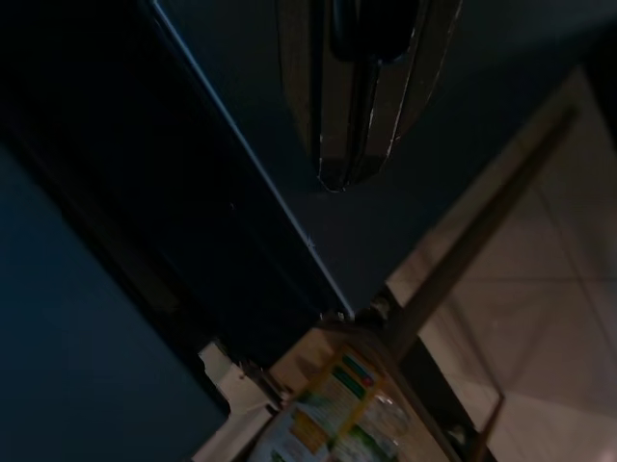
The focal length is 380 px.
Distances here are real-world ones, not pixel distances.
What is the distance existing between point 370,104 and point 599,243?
956 mm

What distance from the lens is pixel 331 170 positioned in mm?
91

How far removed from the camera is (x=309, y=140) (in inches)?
3.21

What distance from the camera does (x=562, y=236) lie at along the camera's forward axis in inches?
32.94

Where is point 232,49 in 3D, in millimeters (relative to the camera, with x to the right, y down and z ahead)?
(-24, -60, 121)

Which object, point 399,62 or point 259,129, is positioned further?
point 259,129

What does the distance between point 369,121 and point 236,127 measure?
0.061m

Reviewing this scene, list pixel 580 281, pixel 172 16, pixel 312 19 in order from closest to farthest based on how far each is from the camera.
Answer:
1. pixel 312 19
2. pixel 172 16
3. pixel 580 281

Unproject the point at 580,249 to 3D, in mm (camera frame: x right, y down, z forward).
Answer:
(600, 26, 830)

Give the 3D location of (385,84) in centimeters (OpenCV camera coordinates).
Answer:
(1.4, -2.8, 6.8)

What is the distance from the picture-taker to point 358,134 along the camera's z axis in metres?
0.079

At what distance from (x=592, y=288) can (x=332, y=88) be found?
1.026m

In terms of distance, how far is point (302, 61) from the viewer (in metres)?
0.067

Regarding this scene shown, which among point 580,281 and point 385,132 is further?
point 580,281

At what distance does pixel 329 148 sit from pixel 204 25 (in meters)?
0.070

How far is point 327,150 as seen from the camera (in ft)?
0.276

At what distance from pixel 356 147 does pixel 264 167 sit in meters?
0.050

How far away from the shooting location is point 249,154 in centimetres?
12.7

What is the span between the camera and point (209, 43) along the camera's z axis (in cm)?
11.9

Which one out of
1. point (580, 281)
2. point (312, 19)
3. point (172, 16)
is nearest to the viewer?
point (312, 19)

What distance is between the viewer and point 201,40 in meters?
0.118
